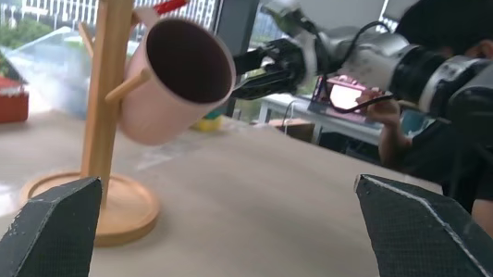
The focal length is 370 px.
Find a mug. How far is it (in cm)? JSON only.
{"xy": [175, 102], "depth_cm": 26.5}
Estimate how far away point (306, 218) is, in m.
0.422
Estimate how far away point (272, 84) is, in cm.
46.8
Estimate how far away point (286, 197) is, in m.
0.463
